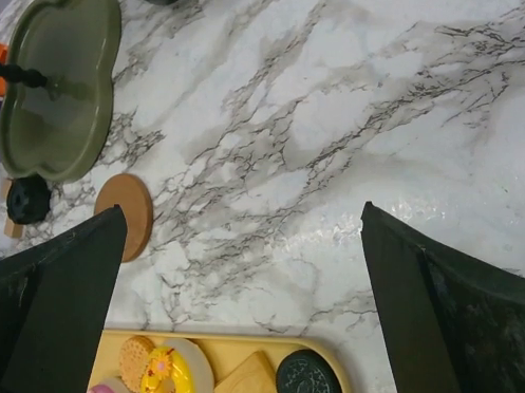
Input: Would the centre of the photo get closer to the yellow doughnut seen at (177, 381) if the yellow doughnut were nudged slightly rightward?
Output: yes
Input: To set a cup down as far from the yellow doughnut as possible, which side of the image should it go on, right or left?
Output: right
